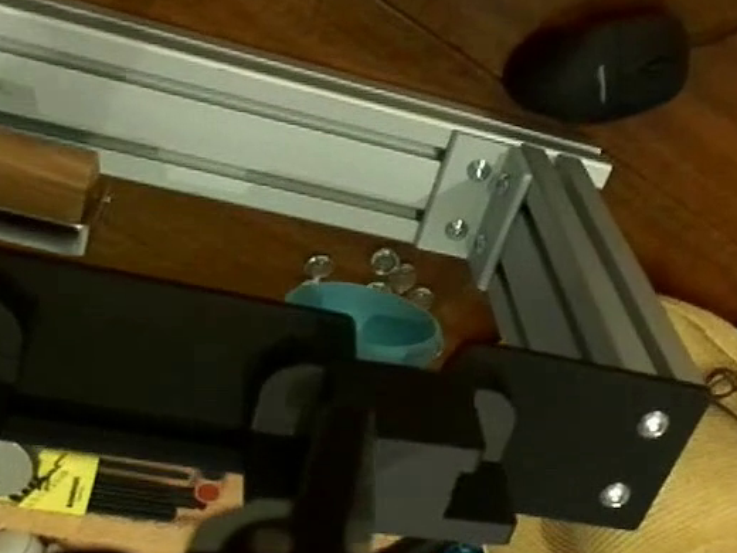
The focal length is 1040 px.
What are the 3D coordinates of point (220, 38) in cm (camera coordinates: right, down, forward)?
(-8.1, -13.2, 59.6)

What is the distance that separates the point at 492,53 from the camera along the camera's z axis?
0.615 m

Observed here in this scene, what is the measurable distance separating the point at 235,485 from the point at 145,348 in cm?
38.9

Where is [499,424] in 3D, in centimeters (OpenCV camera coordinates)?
(5.2, 5.8, 40.4)

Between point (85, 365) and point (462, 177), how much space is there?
0.934 ft

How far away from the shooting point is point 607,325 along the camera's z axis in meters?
0.442

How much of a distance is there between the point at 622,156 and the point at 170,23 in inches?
11.24

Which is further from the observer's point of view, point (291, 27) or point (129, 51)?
point (291, 27)

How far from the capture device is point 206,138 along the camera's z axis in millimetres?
583

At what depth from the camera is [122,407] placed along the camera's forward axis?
39.2 centimetres

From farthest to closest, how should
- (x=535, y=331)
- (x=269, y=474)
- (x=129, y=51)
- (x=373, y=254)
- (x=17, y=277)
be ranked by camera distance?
1. (x=373, y=254)
2. (x=129, y=51)
3. (x=535, y=331)
4. (x=269, y=474)
5. (x=17, y=277)

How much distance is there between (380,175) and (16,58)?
0.200 metres

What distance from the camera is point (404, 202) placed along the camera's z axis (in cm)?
61.5

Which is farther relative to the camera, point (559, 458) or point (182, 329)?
point (559, 458)

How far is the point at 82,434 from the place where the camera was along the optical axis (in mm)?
388

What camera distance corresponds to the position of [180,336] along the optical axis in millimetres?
378

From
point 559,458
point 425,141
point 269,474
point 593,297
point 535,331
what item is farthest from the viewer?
point 425,141

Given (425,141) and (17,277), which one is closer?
(17,277)

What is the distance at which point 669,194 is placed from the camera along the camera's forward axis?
0.677 m

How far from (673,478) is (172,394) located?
14.83 inches

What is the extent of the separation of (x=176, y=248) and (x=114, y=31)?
15.6 cm

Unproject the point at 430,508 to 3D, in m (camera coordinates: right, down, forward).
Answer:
(0.023, 0.085, 0.375)

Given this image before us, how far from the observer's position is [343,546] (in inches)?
4.63
